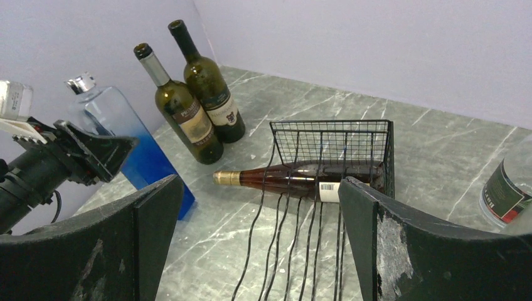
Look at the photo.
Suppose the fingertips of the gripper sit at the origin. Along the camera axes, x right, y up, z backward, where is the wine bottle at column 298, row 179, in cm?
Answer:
(5.4, -3.4, -32.9)
